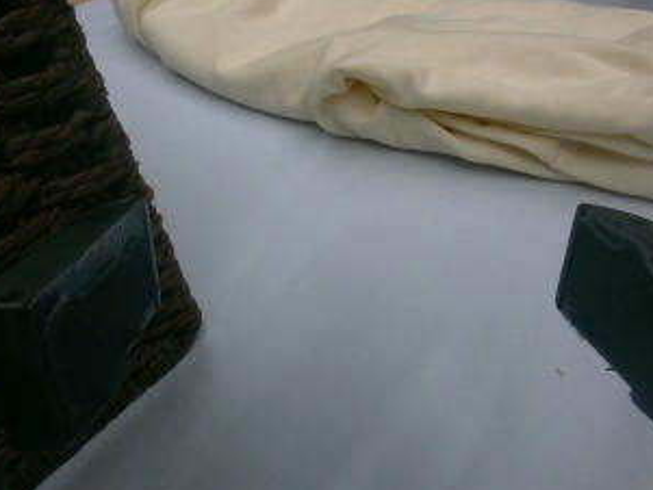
Tell me the distance from the viewpoint to point (x=584, y=256).
8.8 cm
Tell me the distance from the viewpoint to point (x=205, y=295).
16.8 cm
Tell me the distance from the viewpoint to point (x=354, y=287).
16.6 cm
Tell me the distance from the viewpoint to point (x=560, y=113).
17.6 cm
Tell me the distance from the viewpoint to point (x=276, y=7).
29.8 cm
Tell me the distance from the viewpoint to point (x=161, y=276).
12.5 cm
What's the depth of point (x=267, y=313) in this frame?
16.1 cm
